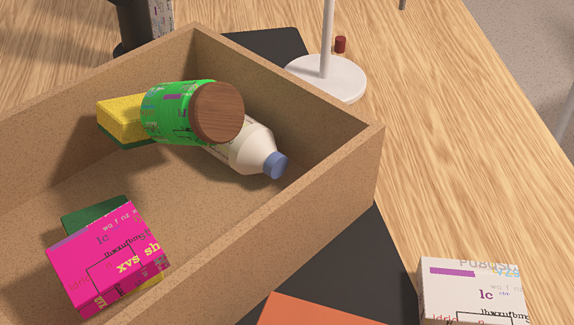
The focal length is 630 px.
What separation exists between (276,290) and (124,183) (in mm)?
236

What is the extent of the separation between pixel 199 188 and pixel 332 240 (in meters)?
0.170

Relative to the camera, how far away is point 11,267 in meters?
0.653

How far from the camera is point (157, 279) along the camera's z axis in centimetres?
63.6

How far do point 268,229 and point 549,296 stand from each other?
30.6 cm

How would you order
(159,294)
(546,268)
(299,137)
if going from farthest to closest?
(299,137) > (546,268) > (159,294)

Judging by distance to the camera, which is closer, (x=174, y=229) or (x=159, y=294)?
(x=159, y=294)

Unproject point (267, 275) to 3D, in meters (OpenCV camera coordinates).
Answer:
(-0.019, 0.111, 0.615)

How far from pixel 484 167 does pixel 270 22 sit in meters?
0.440

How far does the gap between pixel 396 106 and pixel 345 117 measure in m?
0.223

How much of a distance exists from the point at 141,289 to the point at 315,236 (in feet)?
0.609

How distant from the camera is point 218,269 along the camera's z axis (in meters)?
0.536

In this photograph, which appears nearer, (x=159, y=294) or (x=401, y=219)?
(x=159, y=294)

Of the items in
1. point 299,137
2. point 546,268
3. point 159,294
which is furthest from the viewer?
point 299,137

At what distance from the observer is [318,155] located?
74.0 cm

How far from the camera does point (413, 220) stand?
71.9 cm

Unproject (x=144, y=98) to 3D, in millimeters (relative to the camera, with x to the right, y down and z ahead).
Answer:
(-147, -66, 649)

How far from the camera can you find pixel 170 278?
504mm

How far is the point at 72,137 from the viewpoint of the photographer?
0.726m

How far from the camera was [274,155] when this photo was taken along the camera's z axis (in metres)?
0.720

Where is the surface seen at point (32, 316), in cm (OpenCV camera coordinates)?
(-24.7, 14.9, 61.0)

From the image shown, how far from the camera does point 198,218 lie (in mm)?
709

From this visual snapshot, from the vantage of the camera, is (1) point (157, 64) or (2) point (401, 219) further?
(1) point (157, 64)
